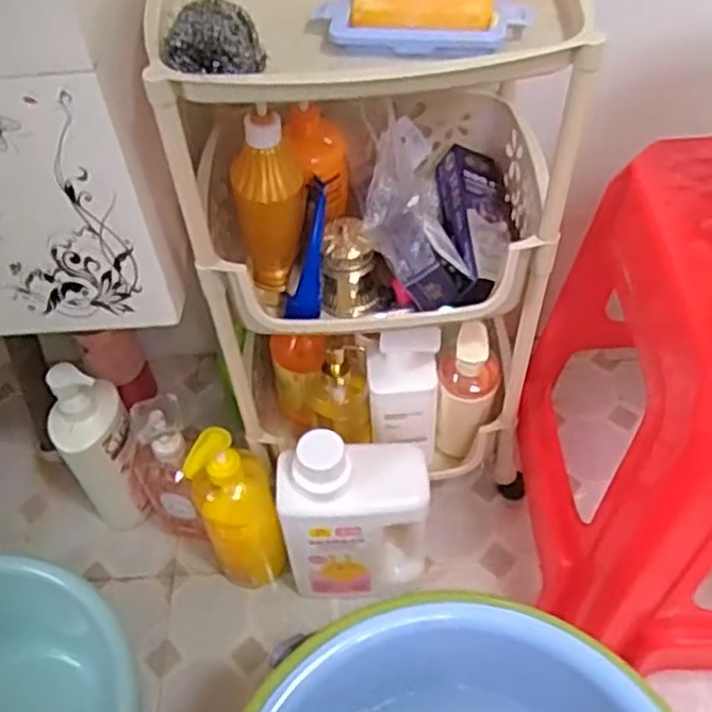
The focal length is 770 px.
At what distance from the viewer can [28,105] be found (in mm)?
519

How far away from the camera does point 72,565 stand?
36.51 inches

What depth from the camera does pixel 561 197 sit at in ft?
1.987

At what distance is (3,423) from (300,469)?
0.540m

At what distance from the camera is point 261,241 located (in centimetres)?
69.1

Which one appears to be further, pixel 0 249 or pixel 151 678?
pixel 151 678

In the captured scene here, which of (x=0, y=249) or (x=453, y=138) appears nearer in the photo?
(x=0, y=249)

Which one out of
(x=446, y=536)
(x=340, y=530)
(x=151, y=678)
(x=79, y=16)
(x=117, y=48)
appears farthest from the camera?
(x=446, y=536)

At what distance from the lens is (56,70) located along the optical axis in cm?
49.9

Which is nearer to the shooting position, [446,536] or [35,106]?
[35,106]

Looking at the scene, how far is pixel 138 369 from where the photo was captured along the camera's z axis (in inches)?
40.55

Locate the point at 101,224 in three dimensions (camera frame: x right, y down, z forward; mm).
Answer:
(-200, -104, 600)

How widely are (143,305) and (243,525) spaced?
0.882 ft

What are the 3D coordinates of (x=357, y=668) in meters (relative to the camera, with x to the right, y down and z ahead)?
(0.001, 0.232, 0.570)

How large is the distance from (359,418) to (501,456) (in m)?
0.177

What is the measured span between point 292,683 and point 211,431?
26.3 centimetres

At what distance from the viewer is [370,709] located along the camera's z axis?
0.608 metres

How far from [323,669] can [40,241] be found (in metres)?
0.396

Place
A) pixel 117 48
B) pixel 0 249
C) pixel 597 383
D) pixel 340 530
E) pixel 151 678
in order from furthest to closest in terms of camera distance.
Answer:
pixel 597 383
pixel 151 678
pixel 340 530
pixel 0 249
pixel 117 48

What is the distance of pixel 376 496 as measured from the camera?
744 mm

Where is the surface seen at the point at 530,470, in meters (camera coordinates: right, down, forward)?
(0.190, 0.125, 0.841)

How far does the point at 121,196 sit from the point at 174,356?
0.561 metres

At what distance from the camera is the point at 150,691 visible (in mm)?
838
